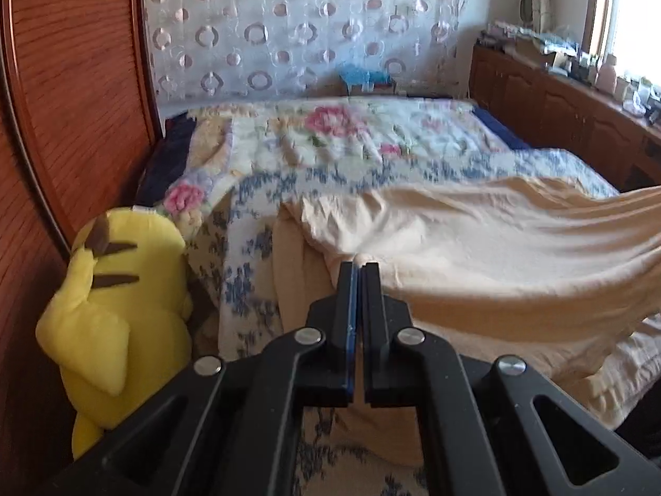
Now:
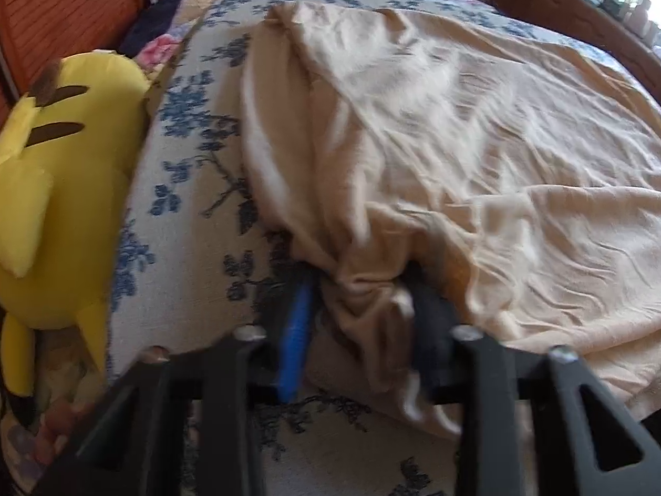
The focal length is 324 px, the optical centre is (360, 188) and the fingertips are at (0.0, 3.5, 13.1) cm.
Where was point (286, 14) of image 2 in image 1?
[295, 212]
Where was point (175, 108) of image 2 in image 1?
[233, 294]
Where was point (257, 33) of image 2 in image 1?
[275, 228]
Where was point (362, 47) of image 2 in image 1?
[350, 231]
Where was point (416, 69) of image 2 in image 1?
[390, 241]
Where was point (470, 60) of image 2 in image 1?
[428, 224]
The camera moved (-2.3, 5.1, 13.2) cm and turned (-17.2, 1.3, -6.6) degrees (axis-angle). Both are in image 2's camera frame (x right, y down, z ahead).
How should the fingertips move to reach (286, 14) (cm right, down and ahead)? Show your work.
Match in image 1: (295, 212)
Lens distortion: too large to triangulate
Estimated depth ~ 23.8 cm
Right of the camera ~ -6.2 cm
Down from the camera ~ -14.5 cm
Offset = (right, down, depth) - fingertips = (-6.2, -14.5, 23.8) - (0.0, 3.5, 13.1) = (-6.2, -18.0, 10.7) cm
Between the fingers? no
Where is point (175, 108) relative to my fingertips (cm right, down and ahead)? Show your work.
Match in image 1: (233, 294)
Lens distortion: too large to triangulate
Estimated depth ~ 17.8 cm
Right of the camera ~ -11.9 cm
Down from the camera ~ -5.2 cm
Offset = (right, down, depth) - fingertips = (-11.9, -5.2, 17.8) - (0.0, 3.5, 13.1) = (-11.9, -8.7, 4.7) cm
Between the fingers? no
